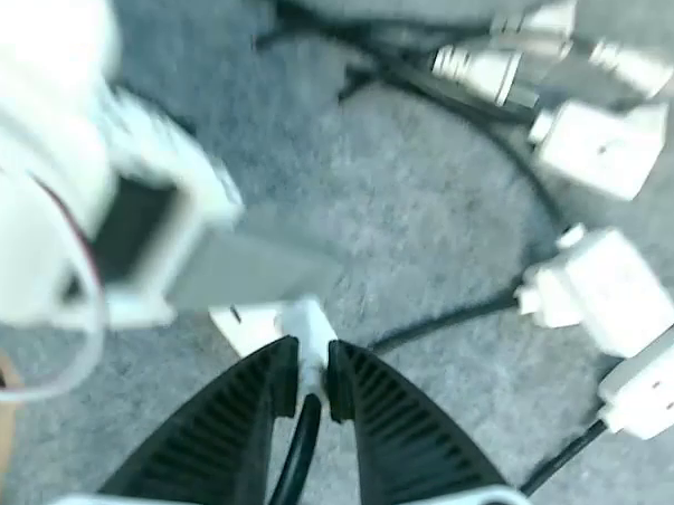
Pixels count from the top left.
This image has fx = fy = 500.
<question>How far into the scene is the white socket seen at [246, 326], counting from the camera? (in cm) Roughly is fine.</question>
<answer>22</answer>
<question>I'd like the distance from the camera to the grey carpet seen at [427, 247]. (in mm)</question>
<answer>249</answer>
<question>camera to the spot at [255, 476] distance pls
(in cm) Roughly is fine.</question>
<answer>9</answer>
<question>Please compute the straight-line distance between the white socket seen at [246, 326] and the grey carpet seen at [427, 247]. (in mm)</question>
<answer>96</answer>
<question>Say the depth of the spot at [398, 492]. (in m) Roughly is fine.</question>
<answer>0.08</answer>
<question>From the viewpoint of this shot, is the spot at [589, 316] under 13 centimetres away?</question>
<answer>no</answer>
